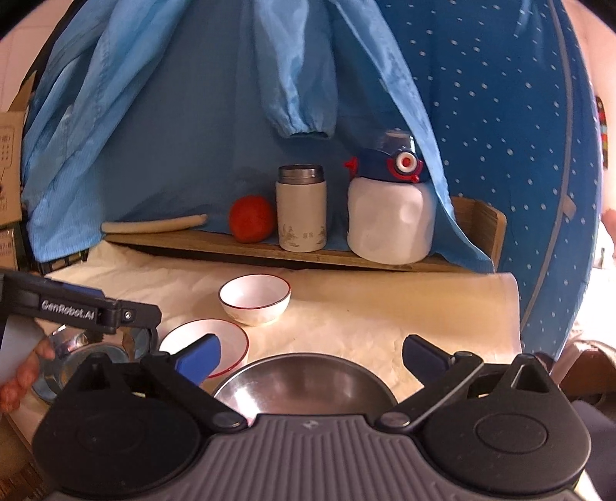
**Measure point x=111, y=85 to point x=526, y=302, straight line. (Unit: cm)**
~75.7 centimetres

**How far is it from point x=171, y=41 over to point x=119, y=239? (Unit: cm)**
~39.0 centimetres

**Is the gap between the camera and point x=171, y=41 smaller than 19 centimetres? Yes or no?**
no

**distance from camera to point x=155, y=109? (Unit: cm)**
~40.7 centimetres

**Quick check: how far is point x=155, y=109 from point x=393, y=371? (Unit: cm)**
~55.6 centimetres

